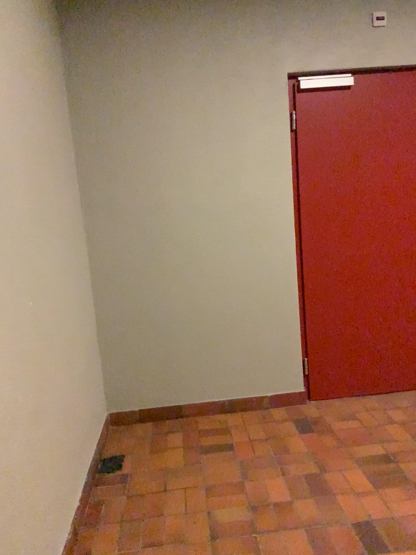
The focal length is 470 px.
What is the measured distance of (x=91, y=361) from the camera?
111 inches

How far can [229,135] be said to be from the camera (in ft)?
9.81

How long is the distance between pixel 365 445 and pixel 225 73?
236cm

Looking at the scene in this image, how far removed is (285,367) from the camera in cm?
326

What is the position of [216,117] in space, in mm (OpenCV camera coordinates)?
(52, -1003, 2966)

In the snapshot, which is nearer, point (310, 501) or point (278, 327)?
point (310, 501)

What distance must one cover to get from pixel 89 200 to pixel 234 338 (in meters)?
1.31

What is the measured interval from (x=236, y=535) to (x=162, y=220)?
182 cm

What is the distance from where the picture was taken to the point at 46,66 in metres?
2.35

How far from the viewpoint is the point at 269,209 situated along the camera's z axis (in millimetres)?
3075

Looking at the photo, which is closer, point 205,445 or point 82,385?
point 82,385

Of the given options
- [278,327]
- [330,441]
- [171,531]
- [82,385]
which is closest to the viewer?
[171,531]

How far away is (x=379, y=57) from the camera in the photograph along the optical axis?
299 cm

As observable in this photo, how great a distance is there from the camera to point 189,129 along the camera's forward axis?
9.73 ft

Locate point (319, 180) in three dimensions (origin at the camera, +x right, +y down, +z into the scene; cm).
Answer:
(73, -64, 311)

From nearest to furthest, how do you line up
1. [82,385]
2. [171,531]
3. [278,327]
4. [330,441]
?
[171,531], [82,385], [330,441], [278,327]

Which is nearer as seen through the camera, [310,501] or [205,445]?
[310,501]

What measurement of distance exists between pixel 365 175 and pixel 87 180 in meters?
1.81

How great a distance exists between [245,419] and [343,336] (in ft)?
2.89

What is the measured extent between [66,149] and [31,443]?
1.68 m

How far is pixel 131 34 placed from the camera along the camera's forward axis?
285 centimetres

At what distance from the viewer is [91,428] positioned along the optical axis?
8.74 feet

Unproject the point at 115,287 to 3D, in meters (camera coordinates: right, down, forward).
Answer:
(-0.60, 0.06, 3.08)
